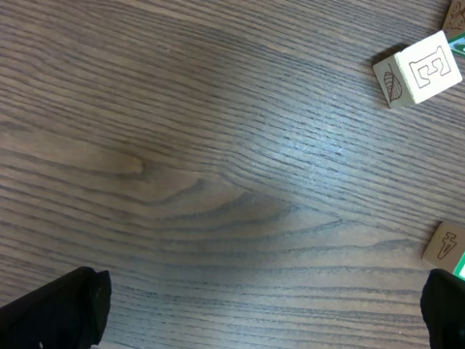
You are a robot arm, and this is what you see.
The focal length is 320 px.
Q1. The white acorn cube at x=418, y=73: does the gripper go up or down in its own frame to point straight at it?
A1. up

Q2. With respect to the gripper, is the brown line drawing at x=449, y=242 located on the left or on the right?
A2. right

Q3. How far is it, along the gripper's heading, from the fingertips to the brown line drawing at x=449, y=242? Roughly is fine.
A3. 9 cm

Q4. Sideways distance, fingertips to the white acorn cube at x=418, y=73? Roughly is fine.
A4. 9 cm right

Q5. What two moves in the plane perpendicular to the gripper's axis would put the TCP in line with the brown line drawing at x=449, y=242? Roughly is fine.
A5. 12 cm right and 5 cm down

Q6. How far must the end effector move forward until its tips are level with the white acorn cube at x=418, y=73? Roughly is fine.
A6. 11 cm

